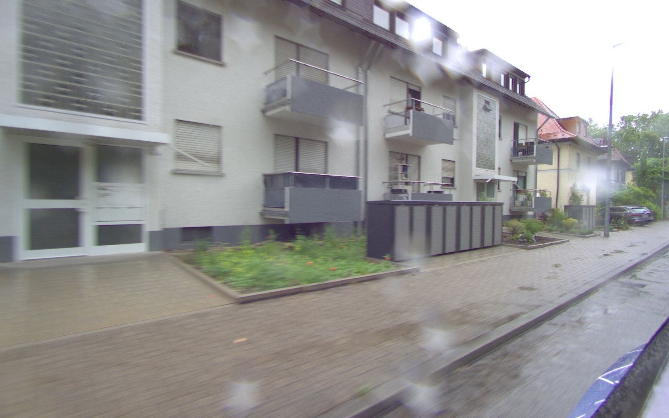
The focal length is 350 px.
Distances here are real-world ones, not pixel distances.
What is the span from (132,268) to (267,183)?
4007 mm

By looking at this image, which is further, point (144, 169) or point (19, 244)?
point (144, 169)

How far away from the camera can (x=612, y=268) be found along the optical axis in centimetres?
810

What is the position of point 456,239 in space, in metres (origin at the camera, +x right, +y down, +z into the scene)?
(3.32, 0.80, 9.55)

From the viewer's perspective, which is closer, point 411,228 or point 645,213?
point 411,228

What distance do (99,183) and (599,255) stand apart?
1261 cm

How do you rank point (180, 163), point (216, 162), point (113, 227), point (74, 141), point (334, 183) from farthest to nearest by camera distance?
1. point (334, 183)
2. point (216, 162)
3. point (180, 163)
4. point (113, 227)
5. point (74, 141)

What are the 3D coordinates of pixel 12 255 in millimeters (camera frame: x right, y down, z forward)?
(-5724, 788, 6126)

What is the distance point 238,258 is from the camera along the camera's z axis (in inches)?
260

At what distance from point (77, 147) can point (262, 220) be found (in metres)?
4.66

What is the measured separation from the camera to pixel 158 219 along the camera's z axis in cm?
808

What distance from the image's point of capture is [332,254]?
810 centimetres

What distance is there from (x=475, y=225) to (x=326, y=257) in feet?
15.8

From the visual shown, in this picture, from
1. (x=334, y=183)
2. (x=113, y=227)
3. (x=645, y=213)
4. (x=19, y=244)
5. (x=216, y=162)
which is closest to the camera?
(x=19, y=244)

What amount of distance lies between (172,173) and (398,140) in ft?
28.1

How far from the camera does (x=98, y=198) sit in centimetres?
696

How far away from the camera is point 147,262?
24.3 feet

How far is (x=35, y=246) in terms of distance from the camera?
6324mm

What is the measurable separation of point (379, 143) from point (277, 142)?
4372 mm

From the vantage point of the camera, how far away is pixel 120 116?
7.16m

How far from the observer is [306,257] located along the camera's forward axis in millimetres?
7663

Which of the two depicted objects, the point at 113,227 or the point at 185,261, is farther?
the point at 113,227

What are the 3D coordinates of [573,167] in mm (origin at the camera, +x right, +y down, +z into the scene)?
(18696, -3105, 27580)
